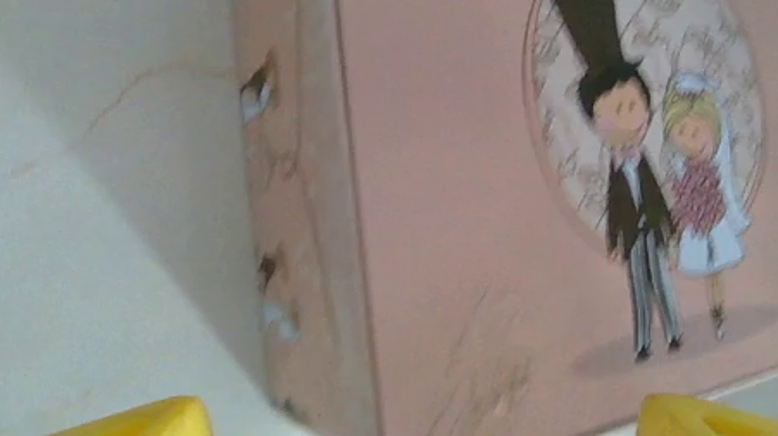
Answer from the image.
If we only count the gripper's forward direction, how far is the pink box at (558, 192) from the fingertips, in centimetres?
It's 11.1 centimetres.
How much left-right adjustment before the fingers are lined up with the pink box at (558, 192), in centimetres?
I'd say 4.1 centimetres right.
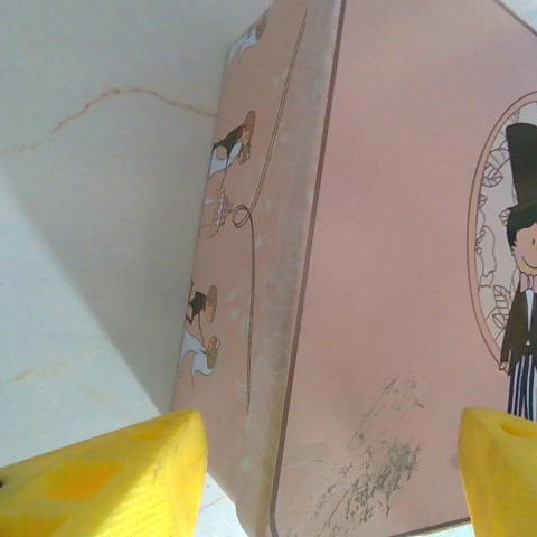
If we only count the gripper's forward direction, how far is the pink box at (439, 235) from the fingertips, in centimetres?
It's 5.5 centimetres.
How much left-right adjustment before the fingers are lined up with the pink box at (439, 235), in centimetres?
I'd say 3.3 centimetres right.
